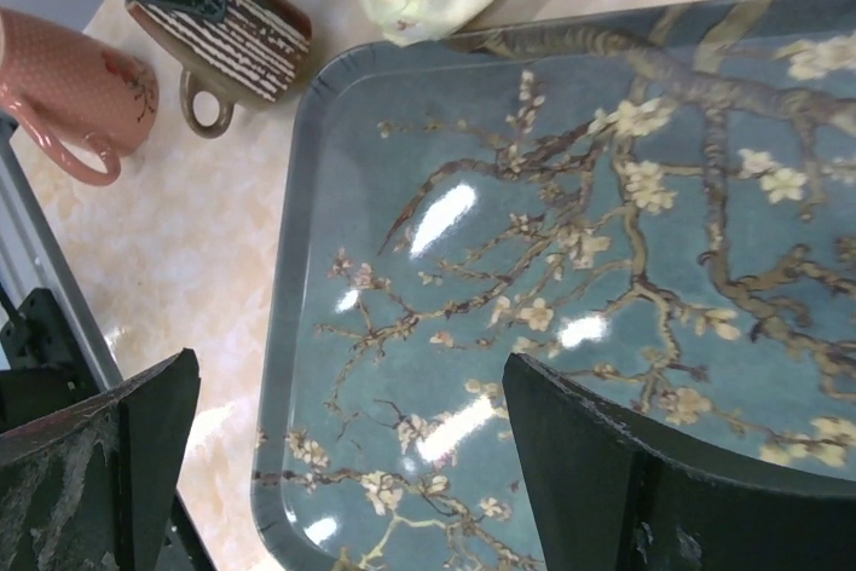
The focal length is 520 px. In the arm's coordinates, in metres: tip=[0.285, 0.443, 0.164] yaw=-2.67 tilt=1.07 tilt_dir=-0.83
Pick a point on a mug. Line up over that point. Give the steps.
Mug: at (77, 91)
Where the gripper would land: (470, 366)
Error right in the image ≈ -0.248 m
Error up in the image ≈ 0.181 m
Image right, in the arm's axes = (cos(yaw), sin(yaw)) = (cos(-2.67), sin(-2.67)) = (-0.891, -0.454)
Image up, in the arm's axes = (-sin(yaw), cos(yaw)) = (0.454, -0.891)
Move = error right × image right + error up × image up = -0.248 × (-0.891, -0.454) + 0.181 × (0.454, -0.891) = (0.303, -0.049) m
Goal = tip + move = (0.285, 0.443) + (0.303, -0.049) = (0.588, 0.394) m
Distance to move = √(0.303² + (-0.049)²) = 0.307 m
Lined up to begin with (within 0.02 m)? 0.307 ≥ 0.02, so no
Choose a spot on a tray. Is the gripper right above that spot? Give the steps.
Tray: at (580, 196)
Where the gripper would land: (470, 366)
Error right in the image ≈ 0.058 m
Error up in the image ≈ 0.080 m
Image right, in the arm's axes = (cos(yaw), sin(yaw)) = (cos(-2.67), sin(-2.67)) = (-0.891, -0.454)
Image up, in the arm's axes = (-sin(yaw), cos(yaw)) = (0.454, -0.891)
Move = error right × image right + error up × image up = 0.058 × (-0.891, -0.454) + 0.080 × (0.454, -0.891) = (-0.015, -0.098) m
Goal = tip + move = (0.285, 0.443) + (-0.015, -0.098) = (0.270, 0.345) m
Distance to move = √((-0.015)² + (-0.098)²) = 0.099 m
Lined up (within 0.02 m)? 0.099 ≥ 0.02, so no
